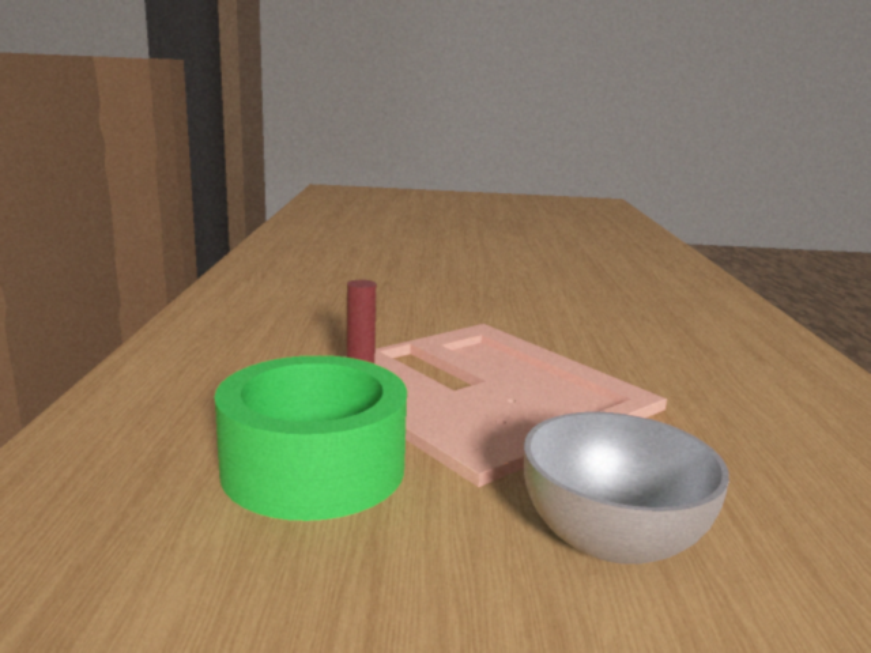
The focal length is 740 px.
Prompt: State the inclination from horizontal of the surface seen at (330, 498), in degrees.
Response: About 90°.

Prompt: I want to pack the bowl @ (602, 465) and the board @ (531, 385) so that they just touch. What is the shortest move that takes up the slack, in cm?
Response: About 3 centimetres.

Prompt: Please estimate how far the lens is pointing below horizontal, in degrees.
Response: About 19°.

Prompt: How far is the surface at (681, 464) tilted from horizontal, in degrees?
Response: About 76°.

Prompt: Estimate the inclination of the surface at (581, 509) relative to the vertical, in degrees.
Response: About 3°.

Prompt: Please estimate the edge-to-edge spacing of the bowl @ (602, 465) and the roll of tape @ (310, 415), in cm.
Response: About 7 centimetres.

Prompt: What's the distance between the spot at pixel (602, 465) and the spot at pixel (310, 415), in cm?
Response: About 17 centimetres.

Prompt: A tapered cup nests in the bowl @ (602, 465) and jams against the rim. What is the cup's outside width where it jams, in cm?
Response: About 9 centimetres.

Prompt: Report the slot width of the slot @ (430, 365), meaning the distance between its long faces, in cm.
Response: About 3 centimetres.

